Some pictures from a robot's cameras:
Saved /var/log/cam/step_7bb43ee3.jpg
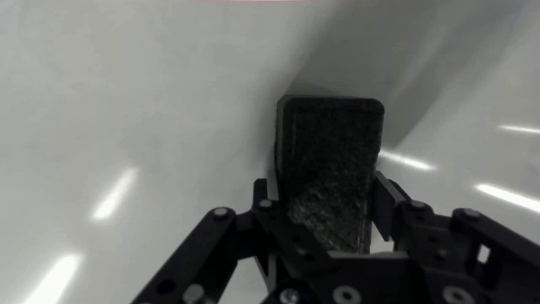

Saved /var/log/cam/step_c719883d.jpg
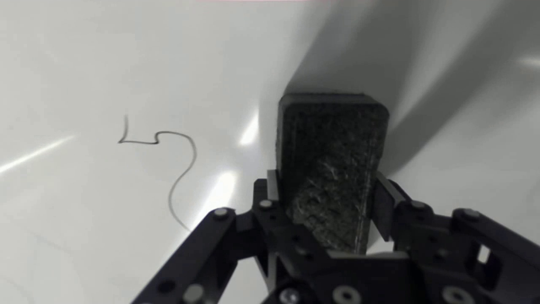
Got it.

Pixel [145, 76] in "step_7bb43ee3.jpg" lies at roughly 160 millimeters from the camera.
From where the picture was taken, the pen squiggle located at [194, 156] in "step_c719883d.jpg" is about 174 millimeters away.
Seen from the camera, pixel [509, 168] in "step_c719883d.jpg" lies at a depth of 153 millimeters.
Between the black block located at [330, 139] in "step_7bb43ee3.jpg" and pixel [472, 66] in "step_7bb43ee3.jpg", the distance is 92 millimeters.
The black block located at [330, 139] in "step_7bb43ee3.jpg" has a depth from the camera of 140 millimeters.
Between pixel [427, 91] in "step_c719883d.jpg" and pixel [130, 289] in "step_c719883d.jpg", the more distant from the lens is pixel [130, 289] in "step_c719883d.jpg".
